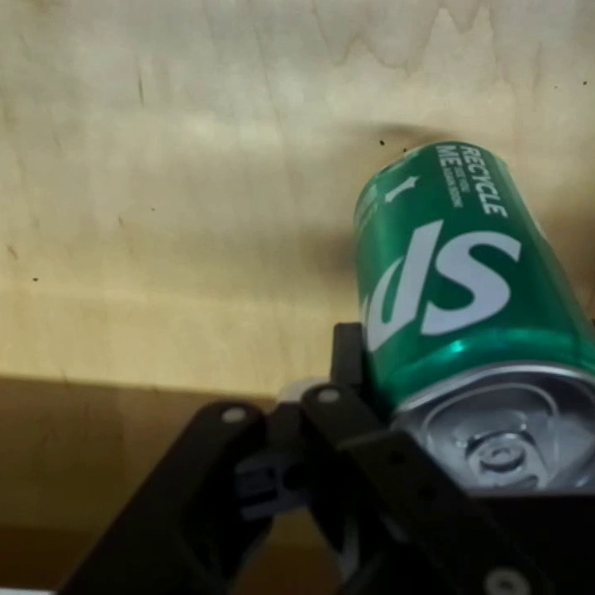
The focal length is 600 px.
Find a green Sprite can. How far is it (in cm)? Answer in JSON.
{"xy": [492, 370], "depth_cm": 12.2}
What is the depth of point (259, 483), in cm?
11.3
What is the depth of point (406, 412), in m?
0.127
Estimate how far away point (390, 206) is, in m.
0.174
